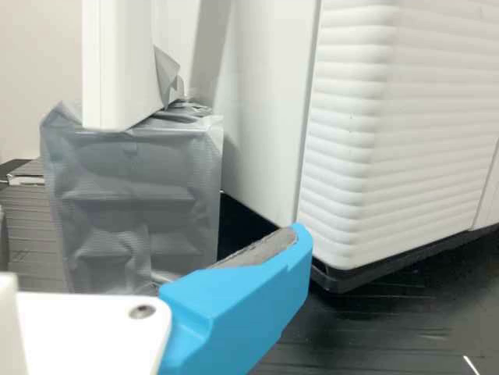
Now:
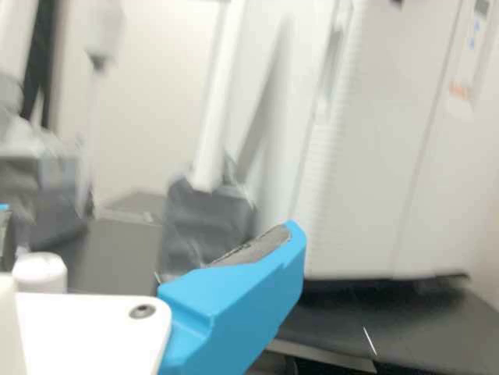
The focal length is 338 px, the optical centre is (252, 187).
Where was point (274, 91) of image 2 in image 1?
out of view
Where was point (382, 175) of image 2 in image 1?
[479, 51]
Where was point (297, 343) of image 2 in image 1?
out of view
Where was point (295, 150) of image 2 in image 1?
[294, 23]
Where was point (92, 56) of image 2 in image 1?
out of view
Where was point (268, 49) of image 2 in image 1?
out of view
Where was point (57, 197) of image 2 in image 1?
out of view
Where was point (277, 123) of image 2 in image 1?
out of view
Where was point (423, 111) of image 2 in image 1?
out of view
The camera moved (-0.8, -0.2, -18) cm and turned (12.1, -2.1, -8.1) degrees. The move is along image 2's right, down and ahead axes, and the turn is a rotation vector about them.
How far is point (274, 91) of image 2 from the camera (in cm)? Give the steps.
Match in image 1: out of view, so can't triangulate
Estimated depth ≈ 42.2 cm
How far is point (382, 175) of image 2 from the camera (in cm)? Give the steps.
Match in image 1: (479, 51)
Lens distortion: small
With the camera's turn undone = (479, 51) rotated by (-12.1, 2.1, 8.1) degrees = (497, 158)
Disparity in x = 497 − 382 = 115 px
Pixels from centre = 497 − 252 = 245 px
Depth = (focal length × move right − pixels from centre × move ahead) / disparity = (338 × (-0.8) − 245 × (-18)) / 115 = (-270.4 − (-4410)) / 115 = 4139.6 / 115 = 36.0 cm
